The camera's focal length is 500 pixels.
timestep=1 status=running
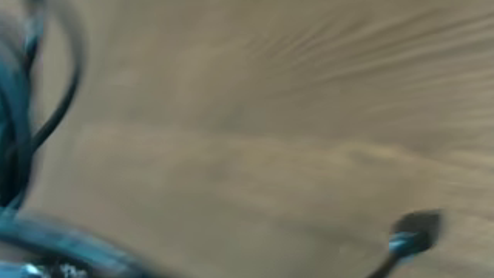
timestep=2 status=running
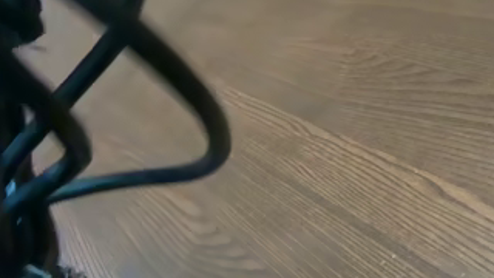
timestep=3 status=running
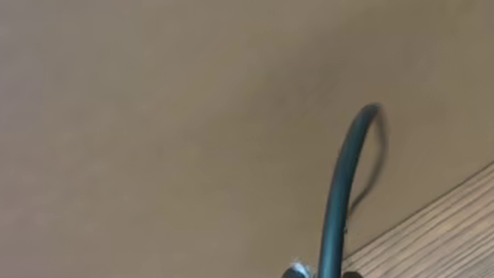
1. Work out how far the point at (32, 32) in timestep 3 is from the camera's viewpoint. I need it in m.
~0.274 metres
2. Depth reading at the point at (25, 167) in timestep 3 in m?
~0.325 metres
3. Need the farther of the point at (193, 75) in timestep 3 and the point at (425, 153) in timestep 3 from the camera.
the point at (425, 153) in timestep 3
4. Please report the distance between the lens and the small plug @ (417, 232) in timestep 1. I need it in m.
~0.340 metres
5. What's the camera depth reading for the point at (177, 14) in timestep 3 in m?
~0.290 metres
